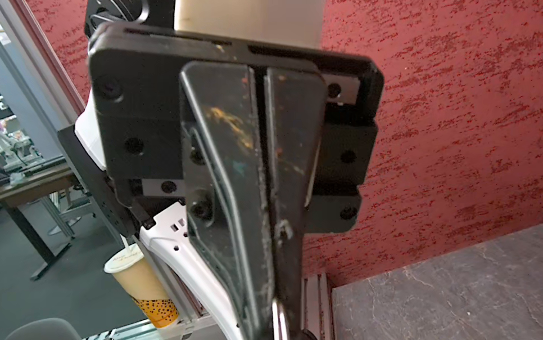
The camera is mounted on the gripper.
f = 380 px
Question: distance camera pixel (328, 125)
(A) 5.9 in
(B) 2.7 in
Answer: A

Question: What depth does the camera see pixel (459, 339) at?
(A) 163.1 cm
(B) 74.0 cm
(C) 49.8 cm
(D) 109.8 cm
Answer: C

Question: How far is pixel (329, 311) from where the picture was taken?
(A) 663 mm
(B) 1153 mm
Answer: A

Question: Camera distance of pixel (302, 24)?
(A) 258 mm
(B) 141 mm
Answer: B

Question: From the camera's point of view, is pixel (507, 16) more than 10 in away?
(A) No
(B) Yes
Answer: B

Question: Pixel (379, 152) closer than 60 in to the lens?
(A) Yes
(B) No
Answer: A

